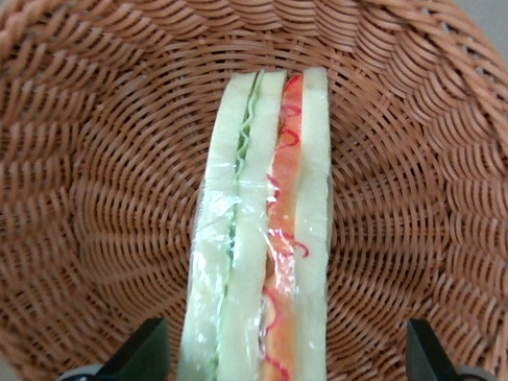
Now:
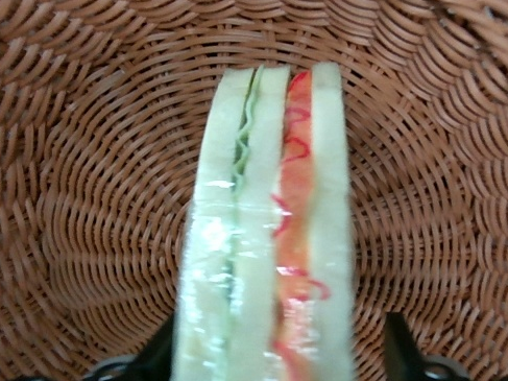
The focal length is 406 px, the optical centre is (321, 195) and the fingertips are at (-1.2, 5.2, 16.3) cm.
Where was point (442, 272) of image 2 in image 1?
[420, 247]
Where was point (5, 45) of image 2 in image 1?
[51, 56]
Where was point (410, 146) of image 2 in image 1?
[389, 137]
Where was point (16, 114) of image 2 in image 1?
[55, 113]
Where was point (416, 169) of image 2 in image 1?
[395, 157]
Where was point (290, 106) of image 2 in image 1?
[285, 104]
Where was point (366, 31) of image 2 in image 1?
[350, 41]
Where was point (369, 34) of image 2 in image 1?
[352, 43]
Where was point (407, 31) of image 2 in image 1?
[382, 41]
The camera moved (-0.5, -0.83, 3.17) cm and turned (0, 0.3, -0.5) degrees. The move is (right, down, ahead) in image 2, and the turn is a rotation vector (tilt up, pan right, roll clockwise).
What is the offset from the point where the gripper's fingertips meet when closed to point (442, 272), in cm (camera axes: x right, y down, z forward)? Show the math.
Match in image 1: (420, 247)
Lens distortion: small
Corrected for the turn = (420, 247) rotated by (0, -0.3, 0.5) degrees = (417, 248)
Disparity in x = 417 − 442 = -25 px
Pixels from centre = 417 − 321 = 96 px
Depth = (focal length × move right − pixels from centre × move ahead) ÷ disparity = (406 × (-0.5) − 96 × 3.17) ÷ (-25) = (-203 − 304.32) ÷ (-25) = -507.32 ÷ (-25) = 20.3 cm
Right of the camera = (x − centre x) × depth ÷ focal length = (442 − 321) × 20.3 ÷ 406 = 6.1 cm
Down from the camera = (y − centre y) × depth ÷ focal length = (272 − 195) × 20.3 ÷ 406 = 3.9 cm
Offset = (right, down, depth) − fingertips = (6.1, 3.9, 20.3) − (-1.2, 5.2, 16.3) = (7.3, -1.3, 4.0) cm
Would closing now pinch that exact spot? no
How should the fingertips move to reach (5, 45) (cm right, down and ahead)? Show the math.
Match in image 1: (51, 56)
Lens distortion: small
Corrected for the turn = (51, 56) rotated by (0, -0.3, 0.5) degrees = (49, 53)
Disparity in x = 49 − 5 = 44 px
Pixels from centre = 49 − 321 = -272 px
Depth = (focal length × move right − pixels from centre × move ahead) ÷ disparity = (406 × (-0.5) − (-272) × 3.17) ÷ 44 = (-203 − (-862.24)) ÷ 44 = 659.24 ÷ 44 = 15.0 cm
Right of the camera = (x − centre x) × depth ÷ focal length = (5 − 321) × 15.0 ÷ 406 = -11.7 cm
Down from the camera = (y − centre y) × depth ÷ focal length = (45 − 195) × 15.0 ÷ 406 = -5.5 cm
Offset = (right, down, depth) − fingertips = (-11.7, -5.5, 15.0) − (-1.2, 5.2, 16.3) = (-10.5, -10.7, -1.3) cm
Would closing now pinch that exact spot? no
